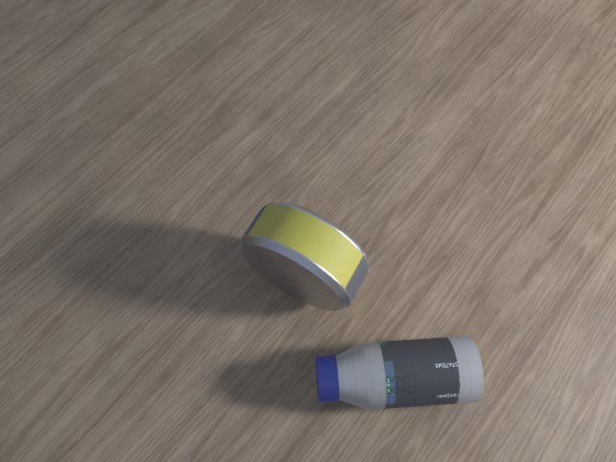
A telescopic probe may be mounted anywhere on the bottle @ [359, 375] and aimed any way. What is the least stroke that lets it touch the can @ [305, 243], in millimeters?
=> 25
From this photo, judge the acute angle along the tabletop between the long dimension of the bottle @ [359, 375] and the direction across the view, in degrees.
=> 4
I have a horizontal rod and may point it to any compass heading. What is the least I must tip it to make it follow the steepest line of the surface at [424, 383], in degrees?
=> 28
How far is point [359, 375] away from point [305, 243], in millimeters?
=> 90
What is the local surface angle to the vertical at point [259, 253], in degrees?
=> 0
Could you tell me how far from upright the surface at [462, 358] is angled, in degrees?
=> 81
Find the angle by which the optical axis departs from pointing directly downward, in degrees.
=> 24
